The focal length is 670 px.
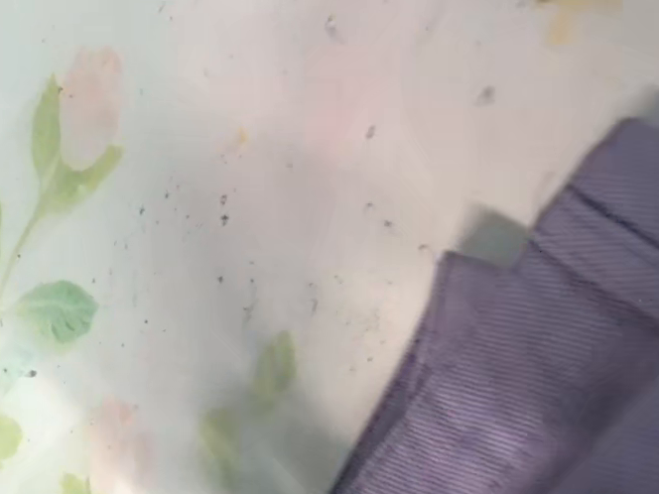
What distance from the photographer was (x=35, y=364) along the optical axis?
11.35 inches

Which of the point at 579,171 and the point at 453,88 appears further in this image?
the point at 453,88

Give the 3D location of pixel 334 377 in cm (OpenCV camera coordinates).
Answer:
(0.2, 3.9, 20.8)

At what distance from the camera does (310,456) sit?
0.685 feet

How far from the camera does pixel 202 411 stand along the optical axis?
23.6 cm

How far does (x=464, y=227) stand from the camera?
0.19m

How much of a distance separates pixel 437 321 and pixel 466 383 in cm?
2.1

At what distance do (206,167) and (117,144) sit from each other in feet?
0.16

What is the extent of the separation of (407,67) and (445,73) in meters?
0.01

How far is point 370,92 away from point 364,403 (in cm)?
8.8

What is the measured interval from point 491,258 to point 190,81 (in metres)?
0.13

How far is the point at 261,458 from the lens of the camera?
219 mm

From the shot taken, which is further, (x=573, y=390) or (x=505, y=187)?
(x=505, y=187)

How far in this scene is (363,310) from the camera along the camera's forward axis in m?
0.21

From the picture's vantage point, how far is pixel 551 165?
183mm

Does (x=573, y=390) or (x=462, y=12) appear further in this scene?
(x=462, y=12)

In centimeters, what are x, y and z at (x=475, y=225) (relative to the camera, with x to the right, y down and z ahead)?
(4.1, -0.4, 19.2)

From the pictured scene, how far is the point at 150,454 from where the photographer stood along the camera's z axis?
0.807 feet

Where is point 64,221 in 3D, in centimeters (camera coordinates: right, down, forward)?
(-11.0, -0.7, 28.8)

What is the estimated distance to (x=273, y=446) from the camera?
21.7cm

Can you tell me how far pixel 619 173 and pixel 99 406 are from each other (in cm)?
20.3
